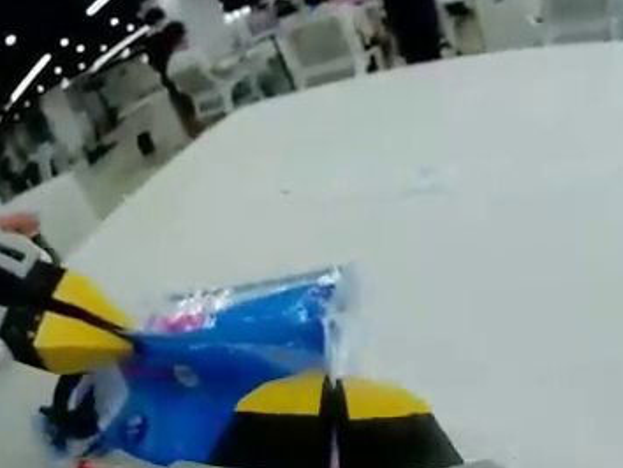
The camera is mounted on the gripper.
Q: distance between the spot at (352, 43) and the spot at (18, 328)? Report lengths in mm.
2546 millimetres

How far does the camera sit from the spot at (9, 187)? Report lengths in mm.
3687 millimetres

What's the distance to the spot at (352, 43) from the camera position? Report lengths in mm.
2266 millimetres

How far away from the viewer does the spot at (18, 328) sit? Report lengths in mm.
129 millimetres

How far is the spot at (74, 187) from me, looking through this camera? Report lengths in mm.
1905 millimetres

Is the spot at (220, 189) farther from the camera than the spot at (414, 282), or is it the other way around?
The spot at (220, 189)

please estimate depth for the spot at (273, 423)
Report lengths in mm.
81 millimetres

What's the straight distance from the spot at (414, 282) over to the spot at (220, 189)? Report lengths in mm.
435 millimetres

